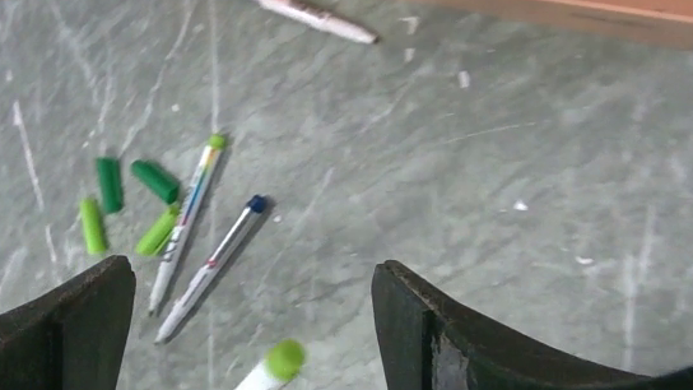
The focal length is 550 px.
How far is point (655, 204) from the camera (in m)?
0.23
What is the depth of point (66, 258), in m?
0.44
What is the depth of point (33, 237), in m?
0.46
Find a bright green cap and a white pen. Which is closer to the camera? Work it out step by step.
Bright green cap: pixel (284, 361), depth ~ 15.5 cm
White pen: pixel (277, 1), depth ~ 31.8 cm
Comparison: 15.5 < 31.8
Closer to the camera: bright green cap
